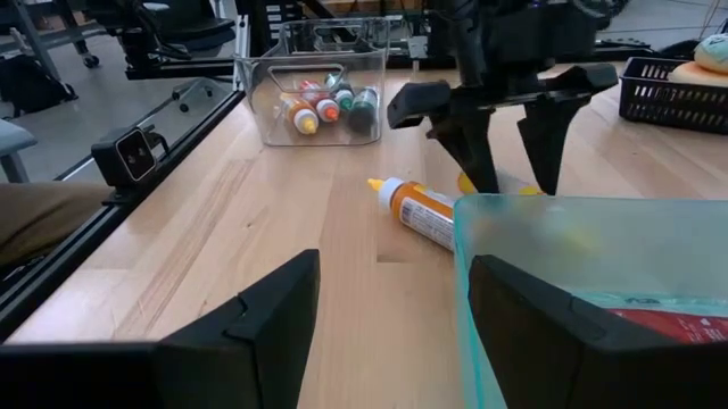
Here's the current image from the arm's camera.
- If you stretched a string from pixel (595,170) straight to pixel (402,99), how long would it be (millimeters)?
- I'd say 231mm.
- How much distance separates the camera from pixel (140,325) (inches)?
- 9.3in or so.
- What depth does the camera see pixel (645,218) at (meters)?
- Roughly 0.202m.
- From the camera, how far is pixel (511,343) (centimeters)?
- 8.1cm, roughly.
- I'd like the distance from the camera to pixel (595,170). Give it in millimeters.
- The camera is 365mm from pixel (595,170).
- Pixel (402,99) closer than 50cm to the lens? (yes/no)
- Yes
